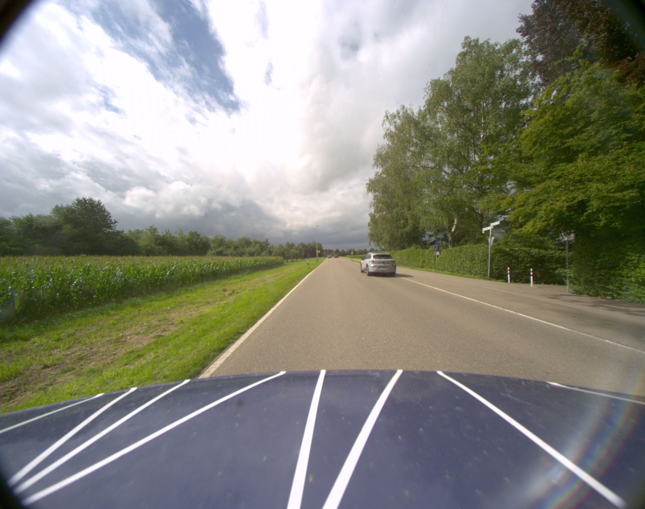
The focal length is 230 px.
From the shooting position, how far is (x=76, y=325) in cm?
641

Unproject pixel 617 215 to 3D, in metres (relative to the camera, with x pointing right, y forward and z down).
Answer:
(8.98, 6.93, -1.26)

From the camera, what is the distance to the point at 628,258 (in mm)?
7539

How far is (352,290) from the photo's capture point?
10276 mm

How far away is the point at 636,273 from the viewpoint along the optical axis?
7497 mm

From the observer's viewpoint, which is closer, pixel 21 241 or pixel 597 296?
pixel 597 296

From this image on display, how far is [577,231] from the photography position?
336 inches

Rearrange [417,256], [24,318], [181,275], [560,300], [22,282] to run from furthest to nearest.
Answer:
[417,256] → [181,275] → [560,300] → [24,318] → [22,282]

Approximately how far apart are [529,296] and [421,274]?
1043cm

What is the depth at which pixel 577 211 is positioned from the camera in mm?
7948

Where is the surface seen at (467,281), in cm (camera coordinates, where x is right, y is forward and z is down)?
(889, 1402, 153)

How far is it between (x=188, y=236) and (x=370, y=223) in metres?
57.8

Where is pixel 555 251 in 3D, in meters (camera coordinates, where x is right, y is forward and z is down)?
(16.05, 15.67, -0.38)

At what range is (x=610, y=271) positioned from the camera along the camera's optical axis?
825 cm

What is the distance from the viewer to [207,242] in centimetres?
7725

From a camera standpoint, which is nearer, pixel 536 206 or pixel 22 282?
pixel 22 282

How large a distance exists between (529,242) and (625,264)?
8.88 metres

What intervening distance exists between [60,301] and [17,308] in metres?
1.42

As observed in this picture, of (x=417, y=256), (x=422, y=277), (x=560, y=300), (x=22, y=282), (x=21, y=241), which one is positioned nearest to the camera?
(x=22, y=282)

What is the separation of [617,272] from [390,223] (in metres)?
31.3

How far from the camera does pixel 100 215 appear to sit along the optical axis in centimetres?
4542

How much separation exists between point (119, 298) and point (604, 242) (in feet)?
62.5

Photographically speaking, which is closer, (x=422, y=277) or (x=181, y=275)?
(x=181, y=275)
